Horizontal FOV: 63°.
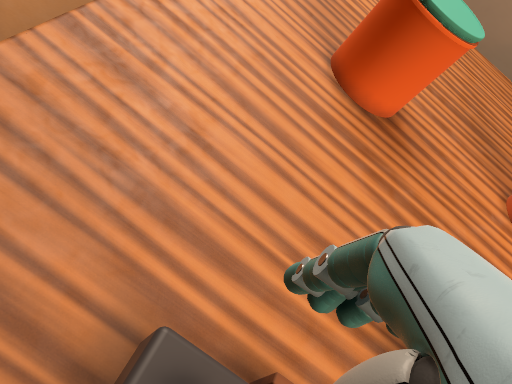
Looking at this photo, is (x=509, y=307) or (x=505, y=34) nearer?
(x=509, y=307)

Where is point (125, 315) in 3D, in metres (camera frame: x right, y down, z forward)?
(-0.140, 0.133, 0.448)

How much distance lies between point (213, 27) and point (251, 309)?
0.567 metres

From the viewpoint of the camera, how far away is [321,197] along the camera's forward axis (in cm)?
72.9

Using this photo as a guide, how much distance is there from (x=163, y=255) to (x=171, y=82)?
30.9 centimetres

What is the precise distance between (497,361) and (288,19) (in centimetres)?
105.2

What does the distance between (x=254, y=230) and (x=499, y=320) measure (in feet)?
1.730

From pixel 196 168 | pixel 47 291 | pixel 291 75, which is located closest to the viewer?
pixel 47 291

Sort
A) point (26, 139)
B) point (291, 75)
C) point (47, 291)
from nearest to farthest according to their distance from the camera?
point (47, 291)
point (26, 139)
point (291, 75)

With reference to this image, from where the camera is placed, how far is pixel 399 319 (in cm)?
10.7

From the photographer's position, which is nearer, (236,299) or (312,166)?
(236,299)

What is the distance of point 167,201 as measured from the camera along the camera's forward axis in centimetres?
55.4

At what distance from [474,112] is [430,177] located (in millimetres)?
565

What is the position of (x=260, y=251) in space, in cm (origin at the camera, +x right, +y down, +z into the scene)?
(0.6, 8.4, 59.3)

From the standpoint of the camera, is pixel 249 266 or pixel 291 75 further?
pixel 291 75

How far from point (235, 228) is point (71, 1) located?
0.780 meters

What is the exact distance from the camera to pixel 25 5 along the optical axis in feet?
3.030

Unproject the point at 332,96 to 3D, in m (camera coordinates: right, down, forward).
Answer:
(0.172, -0.215, 0.938)

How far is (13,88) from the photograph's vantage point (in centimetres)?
52.0

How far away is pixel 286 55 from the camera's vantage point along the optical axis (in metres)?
0.925

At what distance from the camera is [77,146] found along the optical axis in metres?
0.525

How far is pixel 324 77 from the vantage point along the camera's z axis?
965mm

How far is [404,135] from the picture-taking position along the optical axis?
1.026m
